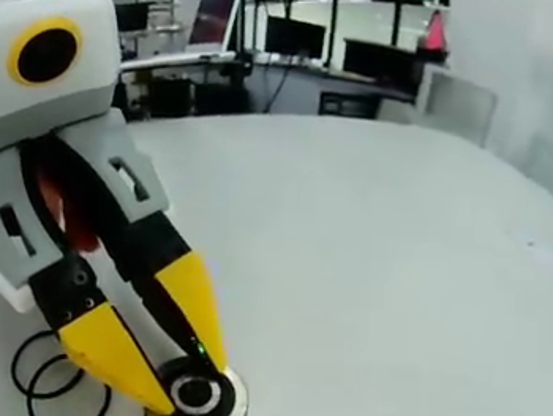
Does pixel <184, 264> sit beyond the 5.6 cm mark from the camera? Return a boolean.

True

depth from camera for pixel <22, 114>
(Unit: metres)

0.089

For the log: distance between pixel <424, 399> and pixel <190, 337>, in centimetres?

12.5

